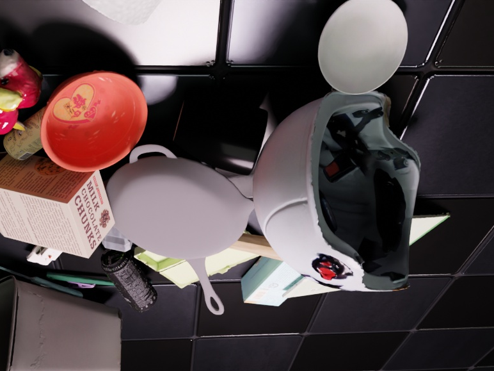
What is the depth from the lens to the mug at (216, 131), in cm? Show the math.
Opposite edges: (178, 118), (264, 141)
Physical size across the line of sight ≈ 11.1 cm
Size in the image = √((264 − 178)² + (141 − 118)²) = 89 px
Focal length ≈ 590 px
Distance from the camera = focal length × physical size ÷ size in the image = 590 × 11.1 ÷ 89 = 73.6 cm
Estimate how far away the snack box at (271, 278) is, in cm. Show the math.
Opposite edges: (282, 261), (250, 303)
Physical size across the line of sight ≈ 9.2 cm
Size in the image = √((282 − 250)² + (303 − 261)²) = 53 px
Distance from the camera = focal length × physical size ÷ size in the image = 590 × 9.2 ÷ 53 = 102.4 cm
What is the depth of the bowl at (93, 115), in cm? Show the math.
Opposite edges: (40, 121), (146, 121)
Physical size across the line of sight ≈ 12.3 cm
Size in the image = 146 − 40 = 106 px
Distance from the camera = focal length × physical size ÷ size in the image = 590 × 12.3 ÷ 106 = 68.5 cm
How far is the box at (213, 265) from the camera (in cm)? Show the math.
Opposite edges: (134, 254), (257, 256)
Physical size across the line of sight ≈ 20.6 cm
Size in the image = √((257 − 134)² + (256 − 254)²) = 123 px
Distance from the camera = focal length × physical size ÷ size in the image = 590 × 20.6 ÷ 123 = 98.8 cm
